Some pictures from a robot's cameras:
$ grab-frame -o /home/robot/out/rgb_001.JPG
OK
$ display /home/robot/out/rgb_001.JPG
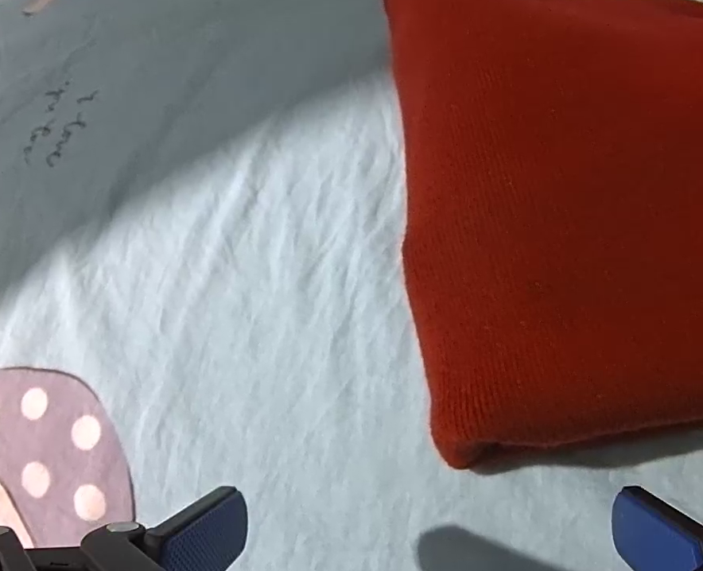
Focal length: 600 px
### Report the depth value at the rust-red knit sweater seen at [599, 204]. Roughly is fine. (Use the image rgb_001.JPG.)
The depth is 177mm.

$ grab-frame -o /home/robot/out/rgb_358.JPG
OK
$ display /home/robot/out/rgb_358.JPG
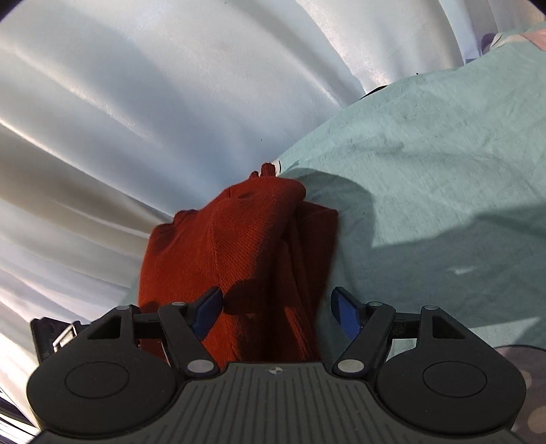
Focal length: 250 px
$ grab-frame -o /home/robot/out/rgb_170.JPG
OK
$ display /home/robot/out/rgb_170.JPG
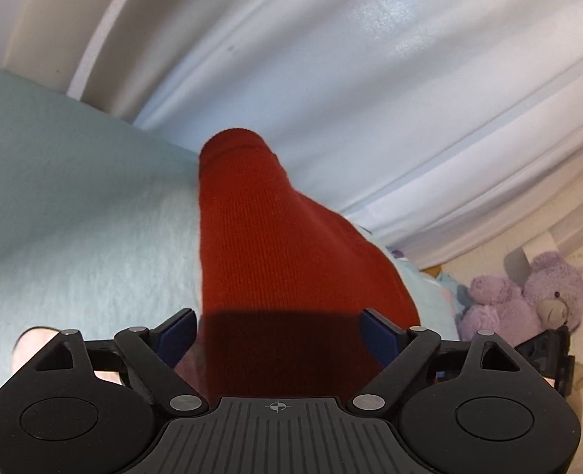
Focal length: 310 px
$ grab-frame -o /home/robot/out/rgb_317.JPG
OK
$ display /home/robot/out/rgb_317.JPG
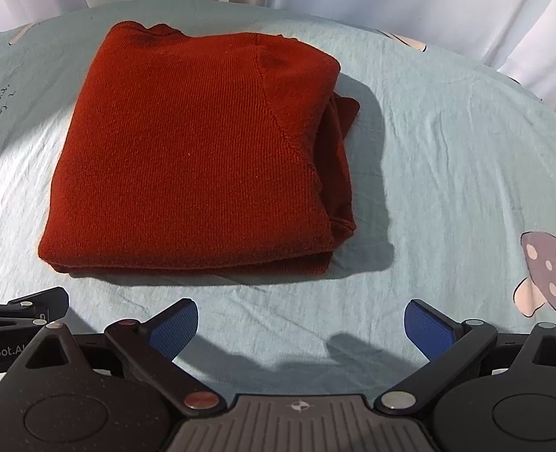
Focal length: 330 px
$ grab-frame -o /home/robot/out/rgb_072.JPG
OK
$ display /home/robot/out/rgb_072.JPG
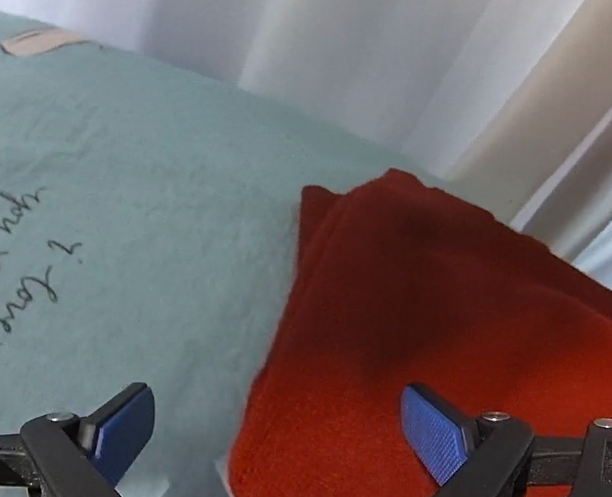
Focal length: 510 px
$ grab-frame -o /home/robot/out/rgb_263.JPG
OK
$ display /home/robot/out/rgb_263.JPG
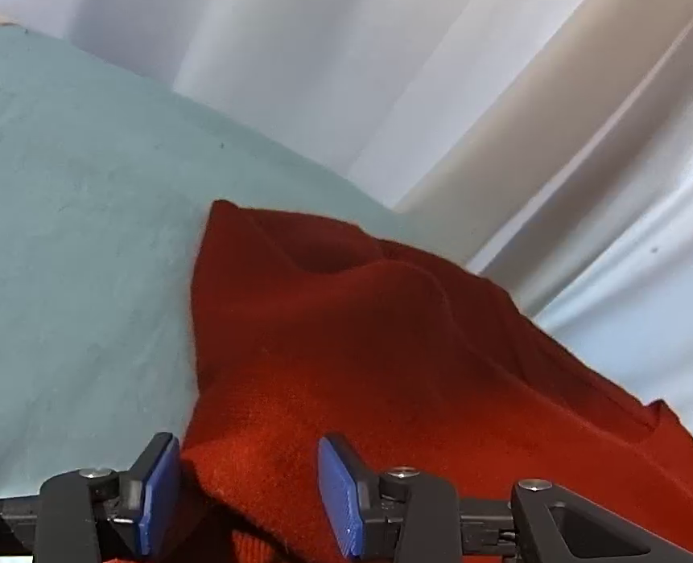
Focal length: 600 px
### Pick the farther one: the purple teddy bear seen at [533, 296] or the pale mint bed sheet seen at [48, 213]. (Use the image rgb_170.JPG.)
The purple teddy bear is further away.

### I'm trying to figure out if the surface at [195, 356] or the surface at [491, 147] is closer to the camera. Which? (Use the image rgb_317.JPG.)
The nearer one is the surface at [195, 356].

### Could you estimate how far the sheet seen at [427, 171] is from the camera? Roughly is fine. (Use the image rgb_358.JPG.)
I'd estimate 143mm.

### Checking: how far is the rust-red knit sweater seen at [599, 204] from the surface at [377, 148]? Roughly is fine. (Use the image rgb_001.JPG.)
Looks like 118mm.

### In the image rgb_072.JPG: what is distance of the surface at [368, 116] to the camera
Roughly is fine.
It's roughly 341mm from the lens.

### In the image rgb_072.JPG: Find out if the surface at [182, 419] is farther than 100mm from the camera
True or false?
True

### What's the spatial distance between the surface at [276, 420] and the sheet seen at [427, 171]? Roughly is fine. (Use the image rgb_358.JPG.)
Best guess: 162mm.

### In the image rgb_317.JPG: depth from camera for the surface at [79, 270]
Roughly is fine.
213mm, roughly.

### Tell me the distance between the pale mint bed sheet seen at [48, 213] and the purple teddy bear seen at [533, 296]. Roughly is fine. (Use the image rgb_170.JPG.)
Around 796mm, point to point.

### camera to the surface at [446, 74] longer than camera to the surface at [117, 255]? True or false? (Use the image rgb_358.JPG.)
False

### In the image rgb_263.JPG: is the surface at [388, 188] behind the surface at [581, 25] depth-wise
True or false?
True

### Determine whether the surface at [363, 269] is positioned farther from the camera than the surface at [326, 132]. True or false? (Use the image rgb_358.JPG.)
False

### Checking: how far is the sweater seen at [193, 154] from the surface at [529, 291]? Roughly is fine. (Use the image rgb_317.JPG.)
Just about 242mm.

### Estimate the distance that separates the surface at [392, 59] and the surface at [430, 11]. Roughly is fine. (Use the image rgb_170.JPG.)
I'd say 60mm.

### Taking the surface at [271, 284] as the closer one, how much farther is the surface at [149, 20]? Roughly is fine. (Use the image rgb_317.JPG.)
It's 130mm deeper.

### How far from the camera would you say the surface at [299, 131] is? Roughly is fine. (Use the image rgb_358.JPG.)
Roughly 339mm from the viewpoint.

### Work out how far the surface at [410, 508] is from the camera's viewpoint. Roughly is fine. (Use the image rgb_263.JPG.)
Approximately 87mm.

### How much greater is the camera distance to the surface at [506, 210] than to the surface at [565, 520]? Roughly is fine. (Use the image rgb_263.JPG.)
Around 291mm deeper.

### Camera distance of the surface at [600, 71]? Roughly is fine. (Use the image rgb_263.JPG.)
Depth: 311mm.

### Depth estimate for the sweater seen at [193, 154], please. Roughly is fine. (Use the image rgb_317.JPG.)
189mm or so.

